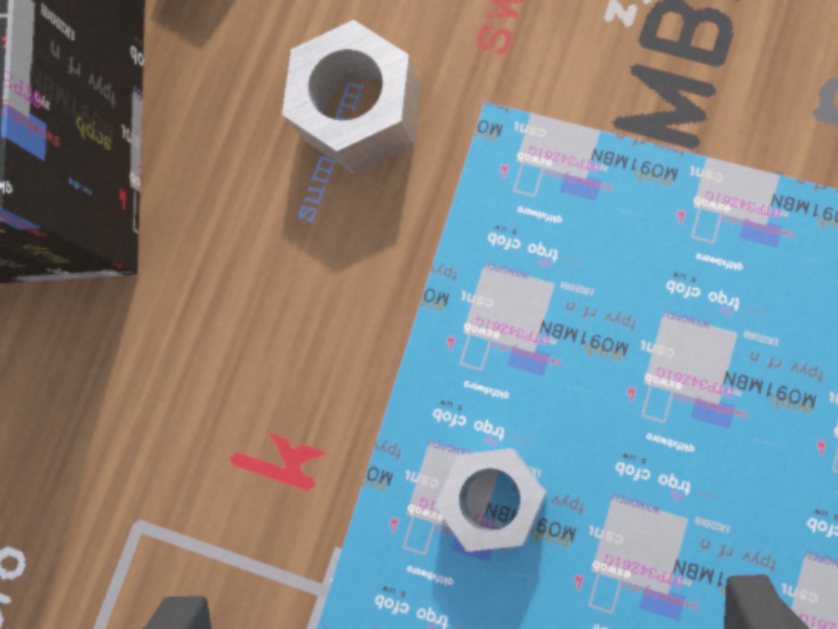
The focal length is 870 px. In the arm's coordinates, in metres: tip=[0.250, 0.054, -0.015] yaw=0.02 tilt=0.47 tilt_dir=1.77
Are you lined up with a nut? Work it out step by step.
Nut: pixel (459, 509)
Going straight down, the gripper lands at: (506, 585)
Gap right in the image ~ -0.011 m
Gap up in the image ~ 0.021 m
Image right, in the arm's axes = (cos(yaw), sin(yaw)) = (cos(0.02), sin(0.02)) = (1.000, 0.020)
Image up, in the arm's axes = (-sin(yaw), cos(yaw)) = (-0.020, 1.000)
Move = gap right * image right + gap up * image up = -0.011 * (1.000, 0.020) + 0.021 * (-0.020, 1.000) = (-0.011, 0.021) m
Target = tip + move = (0.250, 0.054) + (-0.011, 0.021) = (0.239, 0.075) m
Distance to move = sqrt((-0.011)**2 + 0.021**2) = 0.024 m
Lined up (within 0.02 m)? 0.024 >= 0.02, so no
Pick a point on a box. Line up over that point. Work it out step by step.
Box: pixel (24, 140)
Going straight down, the gripper lands at: (506, 585)
Gap right in the image ~ -0.125 m
Gap up in the image ~ 0.125 m
Image right, in the arm's axes = (cos(yaw), sin(yaw)) = (cos(0.02), sin(0.02)) = (1.000, 0.020)
Image up, in the arm's axes = (-sin(yaw), cos(yaw)) = (-0.020, 1.000)
Move = gap right * image right + gap up * image up = -0.125 * (1.000, 0.020) + 0.125 * (-0.020, 1.000) = (-0.128, 0.122) m
Target = tip + move = (0.250, 0.054) + (-0.128, 0.122) = (0.122, 0.176) m
Distance to move = sqrt((-0.128)**2 + 0.122**2) = 0.177 m
Lined up to begin with (within 0.02 m)? 0.177 >= 0.02, so no
